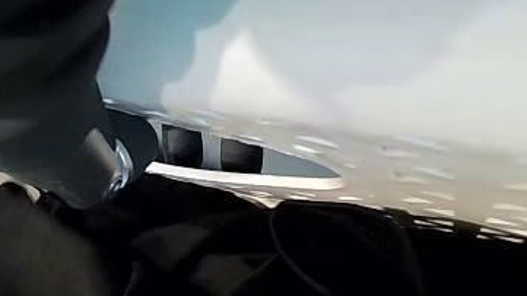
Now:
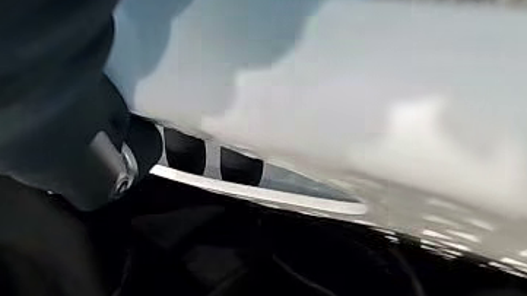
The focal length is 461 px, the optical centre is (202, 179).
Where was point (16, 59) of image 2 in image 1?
on the gripper
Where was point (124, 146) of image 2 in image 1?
on the gripper
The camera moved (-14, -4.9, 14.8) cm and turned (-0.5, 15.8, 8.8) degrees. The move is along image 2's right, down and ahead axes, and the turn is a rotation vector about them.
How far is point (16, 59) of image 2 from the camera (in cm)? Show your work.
In image 1: it moves with the camera, so can't triangulate
Depth by eye ≈ 6.0 cm
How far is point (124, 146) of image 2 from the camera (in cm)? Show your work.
In image 1: it moves with the camera, so can't triangulate
Depth by eye ≈ 10.5 cm
